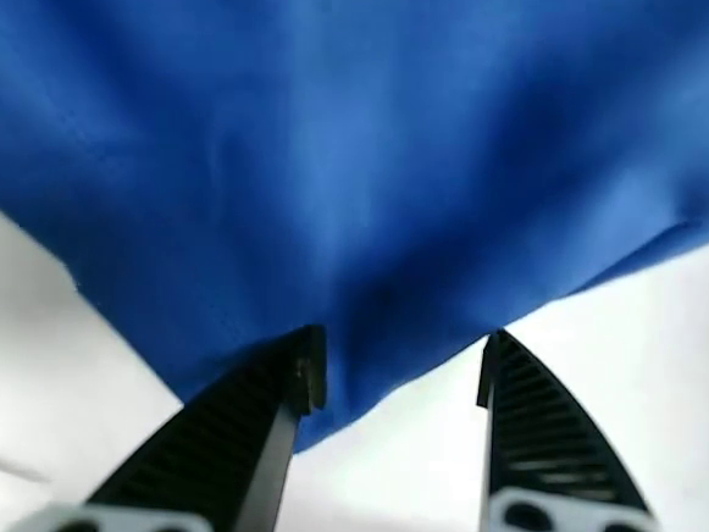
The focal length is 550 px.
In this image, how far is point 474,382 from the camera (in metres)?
0.144

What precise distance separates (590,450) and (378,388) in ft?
0.173

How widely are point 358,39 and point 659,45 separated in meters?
0.059

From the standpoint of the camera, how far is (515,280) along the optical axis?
119mm

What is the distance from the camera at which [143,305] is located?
121 millimetres

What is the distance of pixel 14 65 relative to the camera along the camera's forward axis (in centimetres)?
9.7

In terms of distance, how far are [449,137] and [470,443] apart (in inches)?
3.44

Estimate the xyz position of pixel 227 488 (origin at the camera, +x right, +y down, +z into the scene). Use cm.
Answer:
(-1.9, 3.4, 8.4)

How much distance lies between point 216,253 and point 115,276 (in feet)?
0.073

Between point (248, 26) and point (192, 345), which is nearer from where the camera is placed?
point (248, 26)

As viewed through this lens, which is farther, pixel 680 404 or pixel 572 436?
pixel 680 404

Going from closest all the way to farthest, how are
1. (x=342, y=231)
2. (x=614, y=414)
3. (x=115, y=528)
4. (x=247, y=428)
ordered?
(x=115, y=528), (x=247, y=428), (x=342, y=231), (x=614, y=414)

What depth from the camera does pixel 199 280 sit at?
119mm

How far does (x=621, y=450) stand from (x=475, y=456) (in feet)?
0.141

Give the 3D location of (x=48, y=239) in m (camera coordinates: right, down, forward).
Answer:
(-0.063, -0.005, 0.113)

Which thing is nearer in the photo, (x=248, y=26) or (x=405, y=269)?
(x=248, y=26)

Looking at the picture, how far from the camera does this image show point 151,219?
0.113m

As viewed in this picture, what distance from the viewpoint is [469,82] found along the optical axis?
0.111 metres

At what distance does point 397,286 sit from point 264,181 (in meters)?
0.038

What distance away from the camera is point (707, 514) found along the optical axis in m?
0.178

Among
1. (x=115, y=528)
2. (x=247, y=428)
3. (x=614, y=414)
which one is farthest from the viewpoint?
(x=614, y=414)

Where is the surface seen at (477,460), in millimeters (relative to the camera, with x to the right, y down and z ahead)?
(35, 56, 158)

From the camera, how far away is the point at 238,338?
125 millimetres
